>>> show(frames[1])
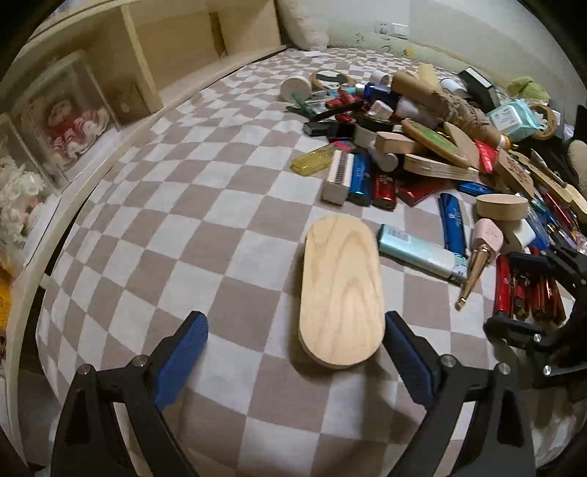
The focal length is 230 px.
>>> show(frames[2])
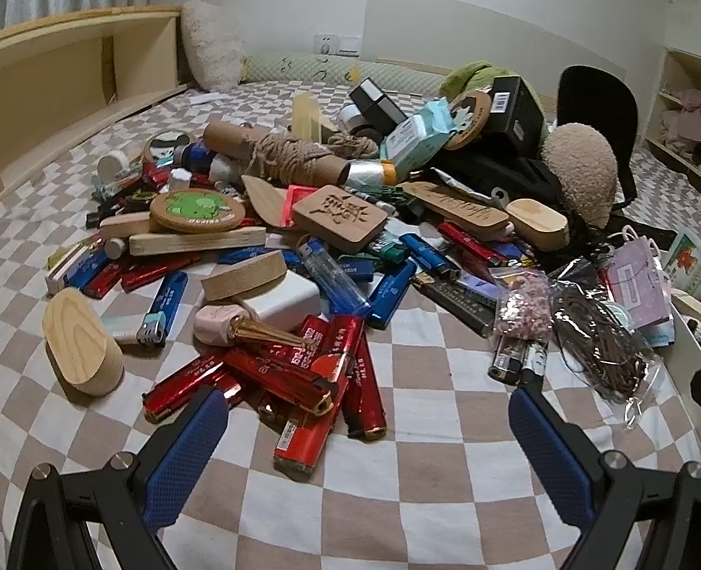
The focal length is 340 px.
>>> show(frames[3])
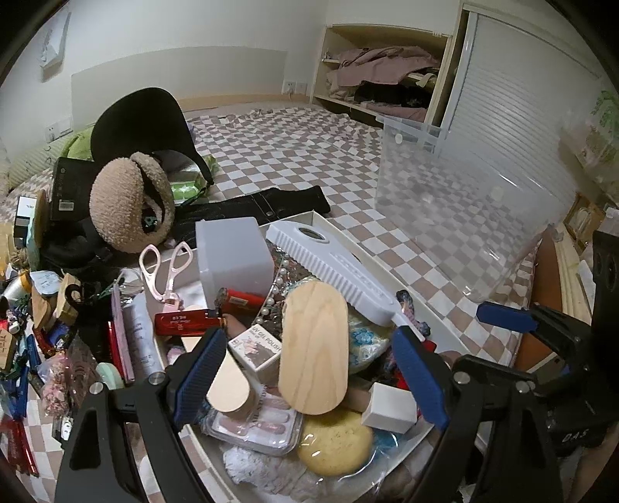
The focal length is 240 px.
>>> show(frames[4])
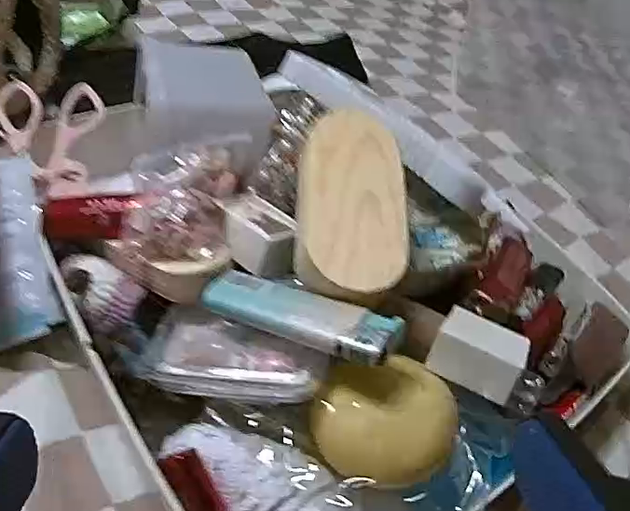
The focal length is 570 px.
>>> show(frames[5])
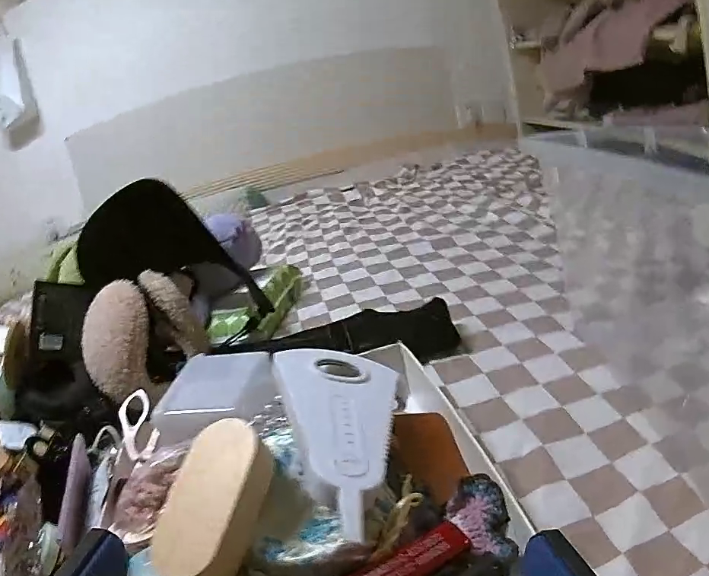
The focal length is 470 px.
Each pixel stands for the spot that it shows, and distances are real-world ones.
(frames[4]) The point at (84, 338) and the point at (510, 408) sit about 7.3 in from each other.
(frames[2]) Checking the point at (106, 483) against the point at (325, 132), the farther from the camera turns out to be the point at (325, 132).
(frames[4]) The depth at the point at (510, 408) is 9.2 in.
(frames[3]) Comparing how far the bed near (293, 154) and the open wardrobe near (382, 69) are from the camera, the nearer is the bed.
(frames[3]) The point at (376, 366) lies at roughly 7.5 in from the camera.
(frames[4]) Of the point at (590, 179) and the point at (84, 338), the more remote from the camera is the point at (590, 179).
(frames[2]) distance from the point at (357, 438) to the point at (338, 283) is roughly 4.5 in
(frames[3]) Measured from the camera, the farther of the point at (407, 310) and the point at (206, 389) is the point at (407, 310).
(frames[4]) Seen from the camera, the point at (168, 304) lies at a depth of 9.7 in.
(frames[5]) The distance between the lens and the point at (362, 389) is 11.5 in.
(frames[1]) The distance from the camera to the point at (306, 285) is 4.4 in.
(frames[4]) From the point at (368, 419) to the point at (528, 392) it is 3.2 in.
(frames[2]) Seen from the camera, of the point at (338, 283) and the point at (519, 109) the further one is the point at (519, 109).
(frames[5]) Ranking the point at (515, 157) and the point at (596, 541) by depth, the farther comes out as the point at (515, 157).
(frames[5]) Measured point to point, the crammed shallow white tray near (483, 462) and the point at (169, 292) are 14.7 in apart.
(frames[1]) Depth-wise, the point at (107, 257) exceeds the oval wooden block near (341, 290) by 1.8 in.
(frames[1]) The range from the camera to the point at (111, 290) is 5.4 in.
